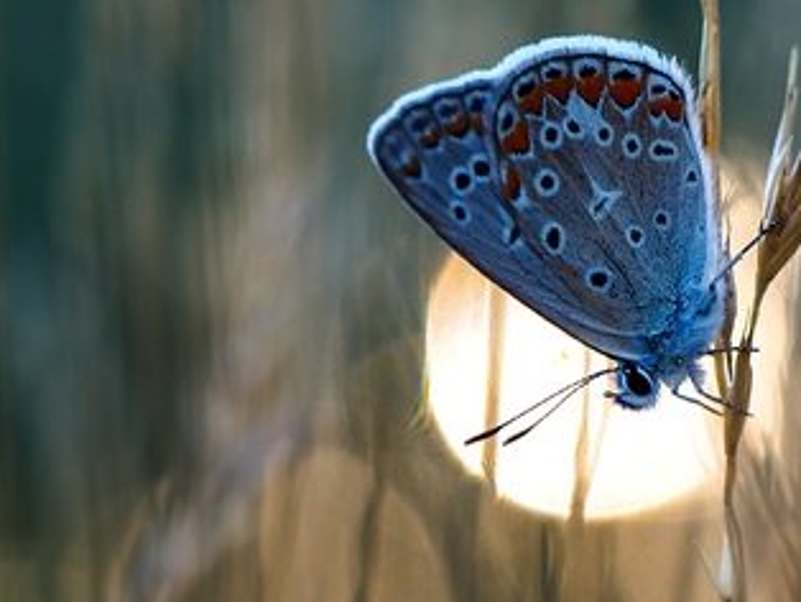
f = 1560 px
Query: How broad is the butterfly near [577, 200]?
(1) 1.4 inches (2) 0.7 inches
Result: 2
